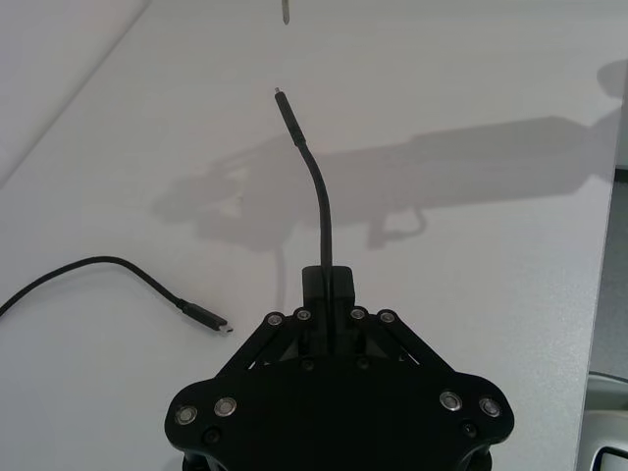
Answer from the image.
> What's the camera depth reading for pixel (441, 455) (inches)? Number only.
3.3
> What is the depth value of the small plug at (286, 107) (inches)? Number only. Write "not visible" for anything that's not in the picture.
13.4
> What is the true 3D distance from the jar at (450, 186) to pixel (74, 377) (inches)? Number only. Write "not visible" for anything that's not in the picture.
not visible
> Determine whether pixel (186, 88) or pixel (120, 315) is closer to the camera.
pixel (120, 315)
